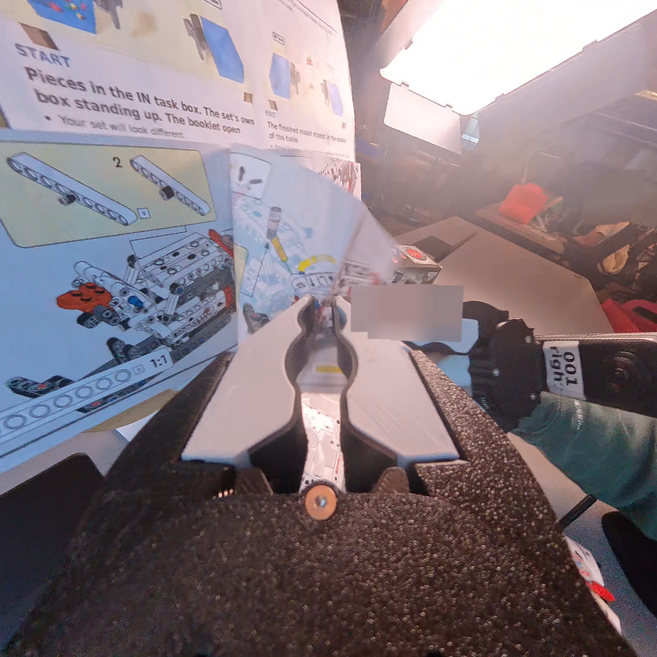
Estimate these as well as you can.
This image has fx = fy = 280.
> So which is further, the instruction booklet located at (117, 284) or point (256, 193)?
point (256, 193)
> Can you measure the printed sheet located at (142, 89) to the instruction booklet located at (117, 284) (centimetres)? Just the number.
9.8
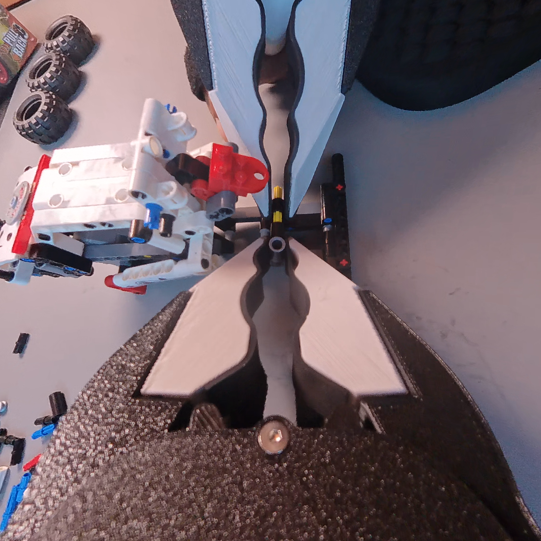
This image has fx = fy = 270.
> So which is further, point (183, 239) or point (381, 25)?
point (381, 25)
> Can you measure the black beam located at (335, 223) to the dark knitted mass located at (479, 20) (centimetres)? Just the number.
15.1
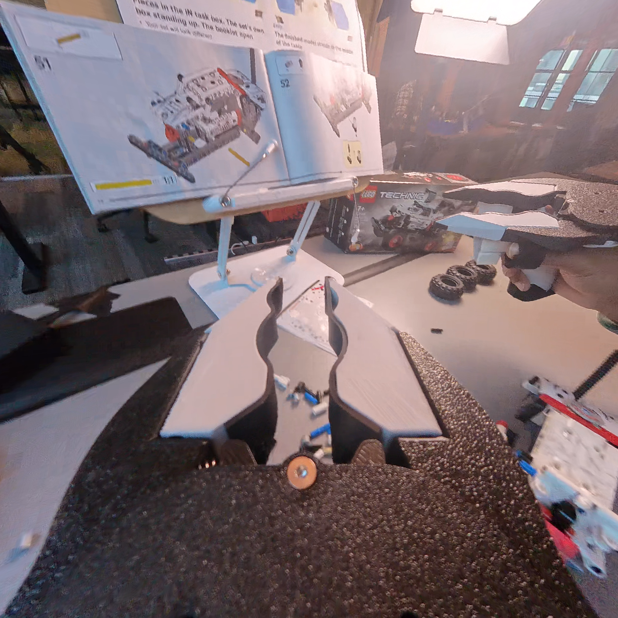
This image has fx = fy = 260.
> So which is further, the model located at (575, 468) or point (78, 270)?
point (78, 270)
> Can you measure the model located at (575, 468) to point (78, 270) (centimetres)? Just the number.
206.3
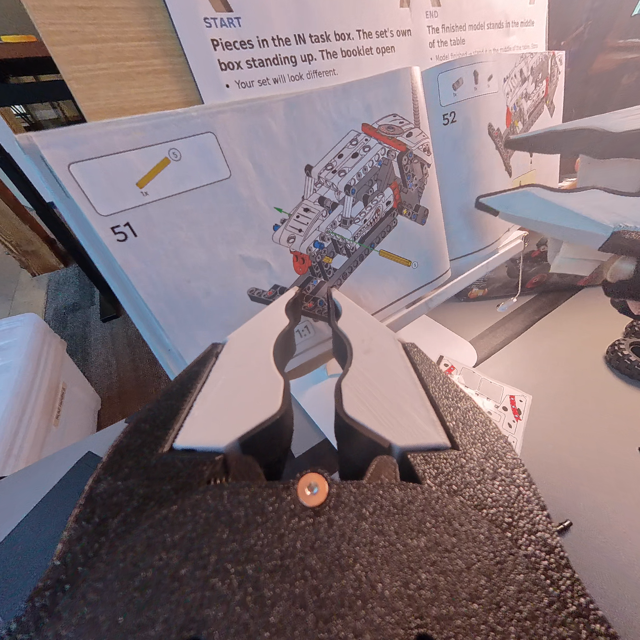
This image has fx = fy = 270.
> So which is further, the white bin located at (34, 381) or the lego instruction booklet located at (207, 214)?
white bin
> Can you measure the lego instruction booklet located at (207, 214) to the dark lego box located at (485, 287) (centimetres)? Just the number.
41.3
